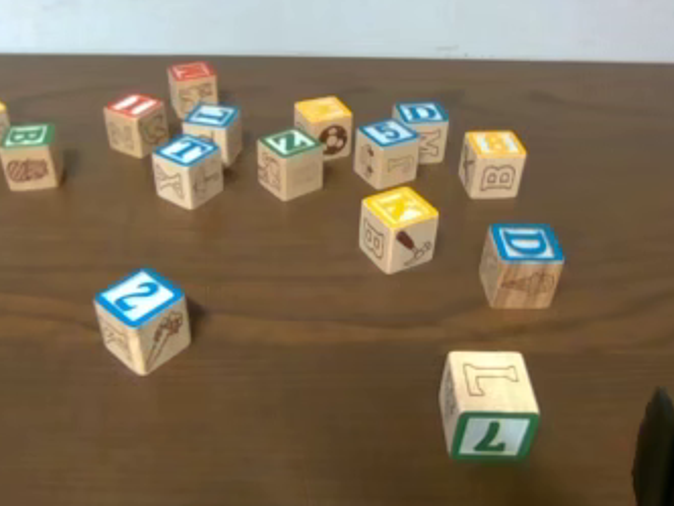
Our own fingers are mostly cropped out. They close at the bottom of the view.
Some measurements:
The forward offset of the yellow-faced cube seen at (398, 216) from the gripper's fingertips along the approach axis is 24.4 cm.
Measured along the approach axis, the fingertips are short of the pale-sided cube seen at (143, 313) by 17.3 cm.
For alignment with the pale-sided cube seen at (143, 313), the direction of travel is left.
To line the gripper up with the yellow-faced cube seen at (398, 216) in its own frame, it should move 5.1 cm right and 4.8 cm down.
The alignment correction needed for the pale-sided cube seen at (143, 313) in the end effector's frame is 6.6 cm left and 6.5 cm down.
